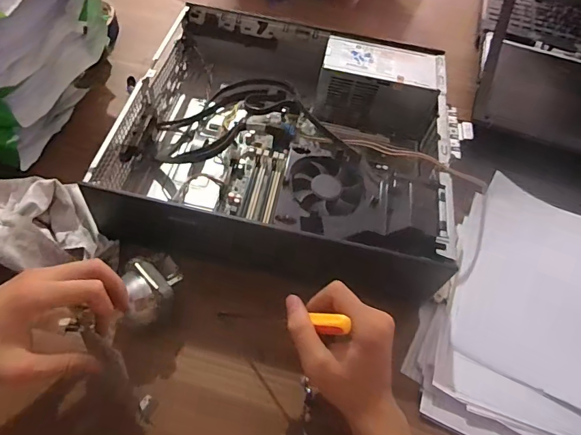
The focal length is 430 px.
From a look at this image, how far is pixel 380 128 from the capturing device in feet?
1.972

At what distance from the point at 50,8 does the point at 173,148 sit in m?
0.215

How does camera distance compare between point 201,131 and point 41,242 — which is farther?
point 201,131

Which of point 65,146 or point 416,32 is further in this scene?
point 416,32

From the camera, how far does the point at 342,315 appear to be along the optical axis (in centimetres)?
34.8

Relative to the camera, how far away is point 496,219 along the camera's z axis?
61.1 cm

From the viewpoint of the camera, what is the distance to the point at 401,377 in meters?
0.443

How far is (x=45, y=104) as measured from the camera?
0.505 metres

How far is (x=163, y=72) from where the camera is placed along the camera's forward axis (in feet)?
1.822

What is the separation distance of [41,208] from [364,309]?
34.4 cm

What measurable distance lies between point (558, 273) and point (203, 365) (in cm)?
42.5

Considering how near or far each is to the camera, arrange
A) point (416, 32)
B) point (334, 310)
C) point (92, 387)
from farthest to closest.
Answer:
point (416, 32), point (92, 387), point (334, 310)

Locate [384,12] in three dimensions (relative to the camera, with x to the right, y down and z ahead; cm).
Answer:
(17.4, -38.6, 80.2)

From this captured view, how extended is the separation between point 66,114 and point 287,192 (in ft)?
1.078

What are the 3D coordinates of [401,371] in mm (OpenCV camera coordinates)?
(110, 153, 445)

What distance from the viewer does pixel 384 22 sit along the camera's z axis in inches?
30.82

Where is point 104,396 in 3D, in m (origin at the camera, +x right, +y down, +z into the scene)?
(-0.175, 0.167, 0.391)

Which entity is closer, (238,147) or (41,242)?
(41,242)

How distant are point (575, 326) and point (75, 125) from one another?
644mm

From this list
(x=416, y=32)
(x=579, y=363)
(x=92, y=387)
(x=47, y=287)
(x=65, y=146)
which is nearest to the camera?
(x=47, y=287)

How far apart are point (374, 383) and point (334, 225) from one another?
153 mm

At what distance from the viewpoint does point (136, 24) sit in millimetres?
809

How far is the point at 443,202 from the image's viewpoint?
0.443 meters
